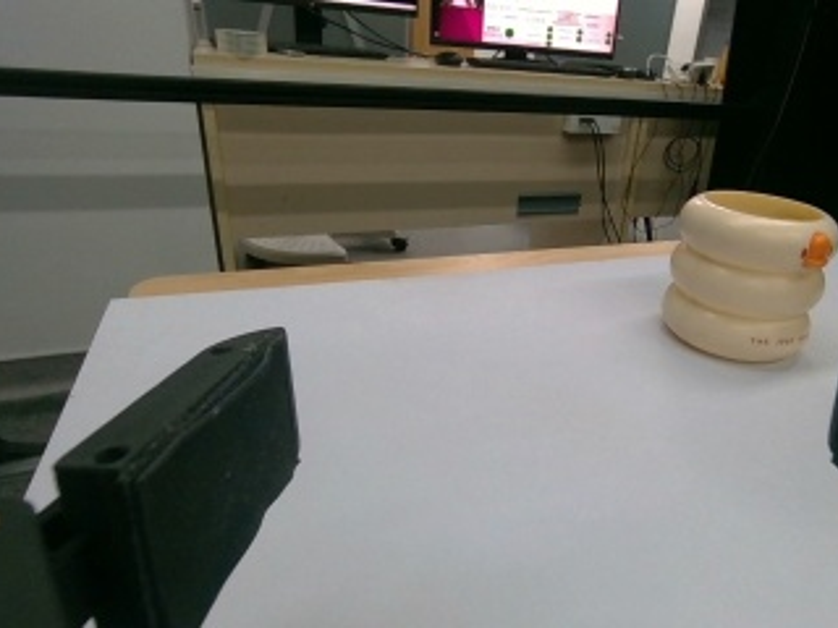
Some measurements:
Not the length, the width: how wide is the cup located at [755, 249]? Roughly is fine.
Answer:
0.10 m
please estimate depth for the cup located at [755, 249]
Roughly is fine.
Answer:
0.35 m
